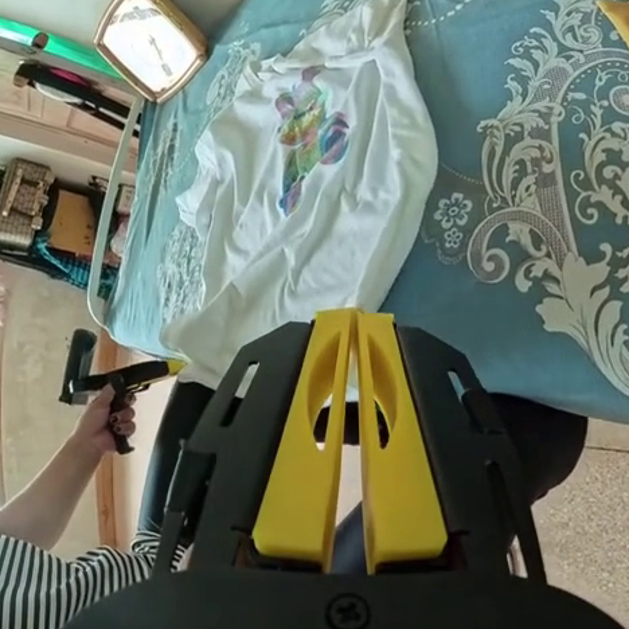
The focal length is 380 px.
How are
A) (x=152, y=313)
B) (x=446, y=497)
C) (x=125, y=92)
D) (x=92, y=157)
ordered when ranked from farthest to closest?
(x=92, y=157) → (x=125, y=92) → (x=152, y=313) → (x=446, y=497)

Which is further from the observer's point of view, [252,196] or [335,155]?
[252,196]

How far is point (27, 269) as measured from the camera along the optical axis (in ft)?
8.721

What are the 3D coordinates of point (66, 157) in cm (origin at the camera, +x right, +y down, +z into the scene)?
(-158.8, -98.4, 199.9)

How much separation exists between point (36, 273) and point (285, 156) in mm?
3149

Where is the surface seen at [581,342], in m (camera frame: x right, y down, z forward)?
(0.201, 0.020, 0.239)

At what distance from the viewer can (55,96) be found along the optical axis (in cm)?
114.5

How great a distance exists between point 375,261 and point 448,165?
0.421 feet

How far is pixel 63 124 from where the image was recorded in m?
1.730

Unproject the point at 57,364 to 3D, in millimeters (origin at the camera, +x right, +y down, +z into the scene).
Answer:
(-2288, 425, 2899)

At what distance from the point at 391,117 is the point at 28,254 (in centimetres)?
282.3

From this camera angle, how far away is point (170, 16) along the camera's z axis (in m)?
0.883

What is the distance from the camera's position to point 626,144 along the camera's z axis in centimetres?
22.5

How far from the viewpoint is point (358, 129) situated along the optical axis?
461 mm

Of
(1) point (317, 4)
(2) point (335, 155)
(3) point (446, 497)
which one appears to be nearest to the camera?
(3) point (446, 497)

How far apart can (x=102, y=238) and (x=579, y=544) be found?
1.630 m

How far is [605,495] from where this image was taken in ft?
1.878

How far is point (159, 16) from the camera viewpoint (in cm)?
89.0

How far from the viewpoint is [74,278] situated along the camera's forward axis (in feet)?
8.432

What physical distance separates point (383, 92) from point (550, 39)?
213mm

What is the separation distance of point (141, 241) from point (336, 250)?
2.841ft

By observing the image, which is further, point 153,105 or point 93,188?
point 93,188

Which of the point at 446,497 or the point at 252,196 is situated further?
the point at 252,196
